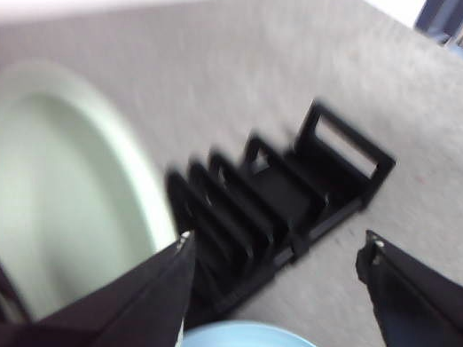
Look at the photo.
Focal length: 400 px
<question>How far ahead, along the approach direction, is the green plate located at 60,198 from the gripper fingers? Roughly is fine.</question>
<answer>14 cm</answer>
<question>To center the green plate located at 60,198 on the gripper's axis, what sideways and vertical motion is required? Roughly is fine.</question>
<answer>left by 15 cm; down by 4 cm</answer>
